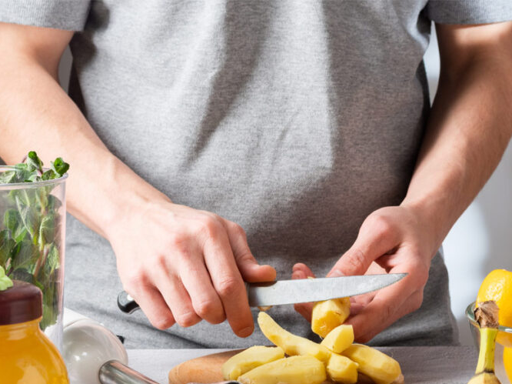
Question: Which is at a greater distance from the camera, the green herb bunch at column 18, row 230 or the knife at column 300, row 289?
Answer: The knife, it's more distant.

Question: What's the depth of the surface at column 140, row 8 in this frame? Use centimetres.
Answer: Approximately 131.0 cm.

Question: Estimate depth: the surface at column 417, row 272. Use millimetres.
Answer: 1147 mm from the camera.

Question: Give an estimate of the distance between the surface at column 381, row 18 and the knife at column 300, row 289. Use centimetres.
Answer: About 41.4 cm, straight-line.

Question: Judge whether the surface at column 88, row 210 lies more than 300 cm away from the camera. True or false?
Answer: false

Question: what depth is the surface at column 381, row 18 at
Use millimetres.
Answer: Depth: 1336 mm.

